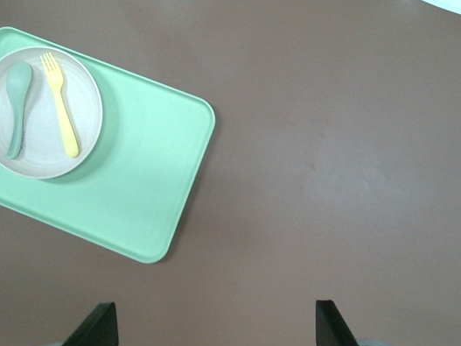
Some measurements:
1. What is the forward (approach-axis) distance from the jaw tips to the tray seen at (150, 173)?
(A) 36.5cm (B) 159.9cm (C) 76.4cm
A
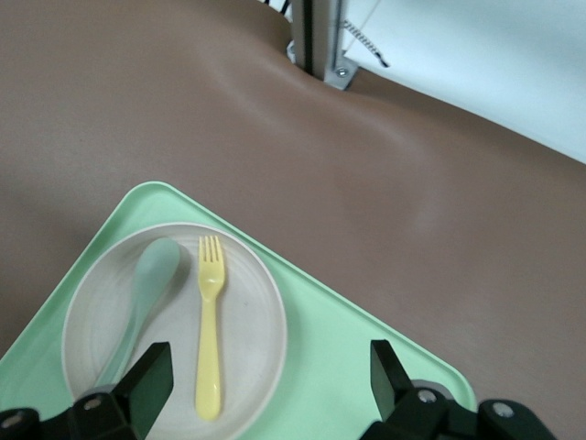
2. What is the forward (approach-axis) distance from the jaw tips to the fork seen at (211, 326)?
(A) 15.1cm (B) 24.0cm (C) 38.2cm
A
